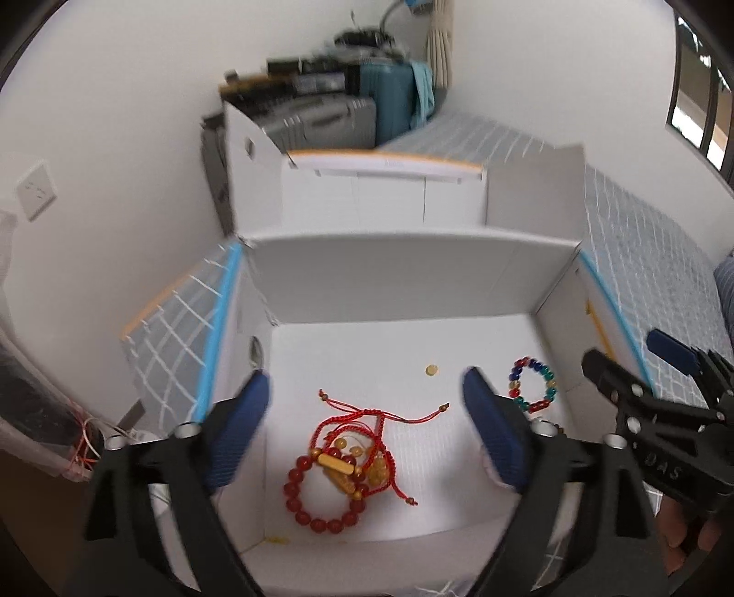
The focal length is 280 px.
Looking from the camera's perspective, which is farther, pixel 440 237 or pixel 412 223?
pixel 412 223

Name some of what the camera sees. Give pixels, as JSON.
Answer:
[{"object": "red bead bracelet", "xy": [321, 496]}]

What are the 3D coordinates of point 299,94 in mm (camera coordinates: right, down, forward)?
(-171, -543, 582)

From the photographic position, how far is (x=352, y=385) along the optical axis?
0.849ft

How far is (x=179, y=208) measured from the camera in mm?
592

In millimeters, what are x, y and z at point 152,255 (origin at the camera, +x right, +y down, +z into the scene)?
(-546, -118, 572)

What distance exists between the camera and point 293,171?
1.290 feet

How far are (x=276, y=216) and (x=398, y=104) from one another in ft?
2.26

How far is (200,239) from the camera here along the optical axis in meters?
0.70

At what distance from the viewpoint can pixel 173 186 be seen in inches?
21.38

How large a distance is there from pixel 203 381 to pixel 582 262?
13.62 inches

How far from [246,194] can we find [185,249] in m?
0.60

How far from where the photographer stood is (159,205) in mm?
533

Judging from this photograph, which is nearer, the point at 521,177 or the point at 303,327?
the point at 303,327

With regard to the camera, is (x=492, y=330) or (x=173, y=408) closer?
(x=173, y=408)

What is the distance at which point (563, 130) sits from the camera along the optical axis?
0.77 m

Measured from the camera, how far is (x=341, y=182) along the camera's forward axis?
0.41 metres

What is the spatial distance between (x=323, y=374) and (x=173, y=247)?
2.075 ft
